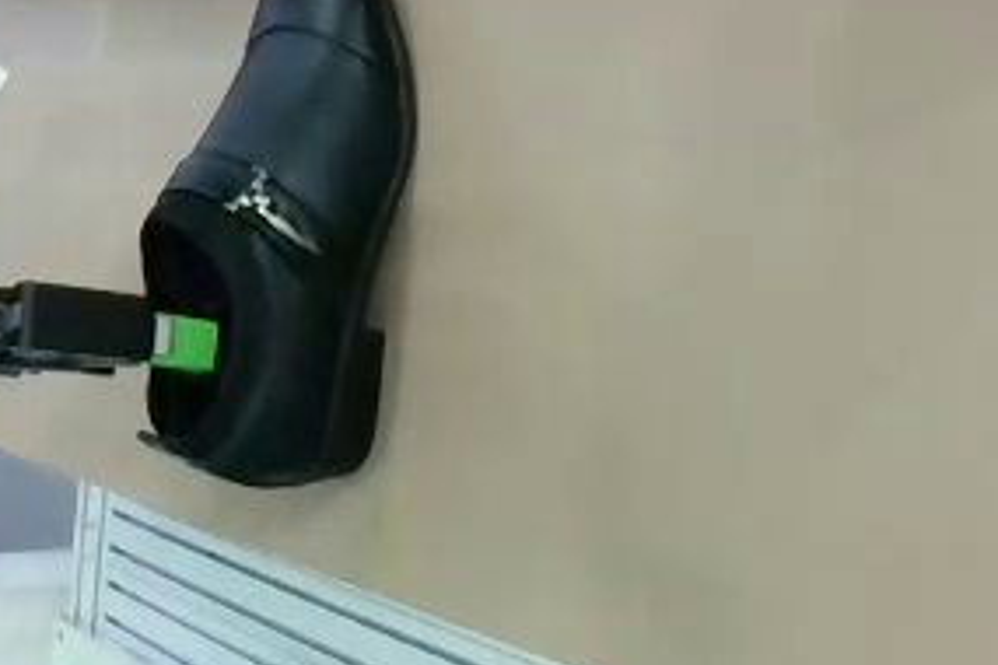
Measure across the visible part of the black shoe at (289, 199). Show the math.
Real size ~ 10.0 cm
Edges: (170, 183), (392, 213)
Apparent size = sqrt((392 - 170)**2 + (213 - 183)**2) = 224 px
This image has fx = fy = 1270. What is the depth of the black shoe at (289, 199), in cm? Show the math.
Distance from the camera = focal length * real size / apparent size = 1270 * 10.0 / 224 = 56.7 cm
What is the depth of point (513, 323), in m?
0.534
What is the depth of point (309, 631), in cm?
84.6
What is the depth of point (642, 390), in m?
0.489
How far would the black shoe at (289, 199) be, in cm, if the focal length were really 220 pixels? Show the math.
Distance from the camera = focal length * real size / apparent size = 220 * 10.0 / 224 = 9.8 cm
